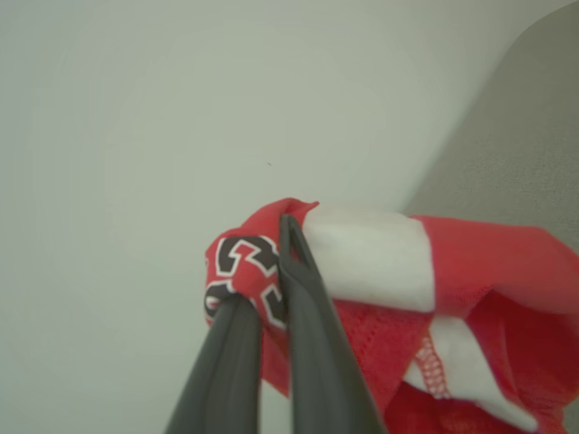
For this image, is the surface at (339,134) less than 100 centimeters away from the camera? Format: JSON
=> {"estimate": true}
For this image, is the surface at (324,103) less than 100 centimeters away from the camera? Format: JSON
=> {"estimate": true}
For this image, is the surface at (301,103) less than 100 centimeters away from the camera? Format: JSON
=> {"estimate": true}
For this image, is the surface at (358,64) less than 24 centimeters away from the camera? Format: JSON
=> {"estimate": false}
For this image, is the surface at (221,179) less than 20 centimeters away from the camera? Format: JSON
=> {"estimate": false}
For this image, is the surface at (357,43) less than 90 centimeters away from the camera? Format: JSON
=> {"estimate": true}
